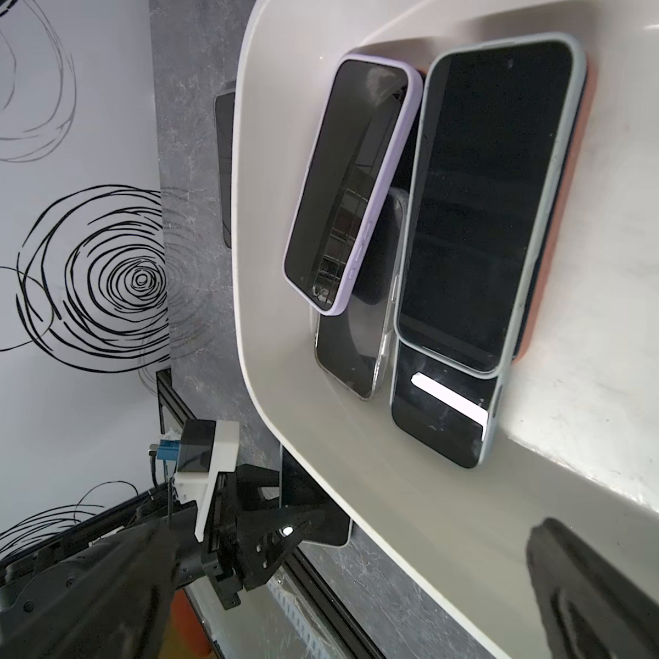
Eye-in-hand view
- What is the distance that the fingertips are from the phone @ (377, 88)?
(1) 0.23 m
(2) 0.13 m
- (1)
